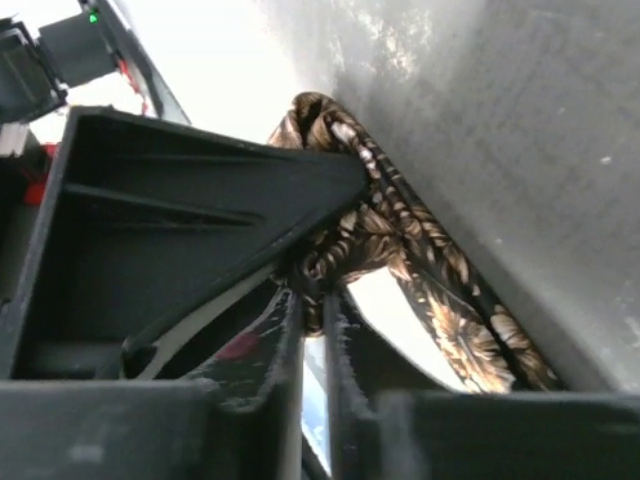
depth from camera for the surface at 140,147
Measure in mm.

I'd say 136mm.

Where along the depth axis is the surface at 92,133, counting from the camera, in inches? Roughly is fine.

Maybe 5in.

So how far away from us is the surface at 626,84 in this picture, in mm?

Maybe 67mm.

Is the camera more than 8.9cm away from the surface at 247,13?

yes

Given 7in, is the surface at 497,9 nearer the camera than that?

yes

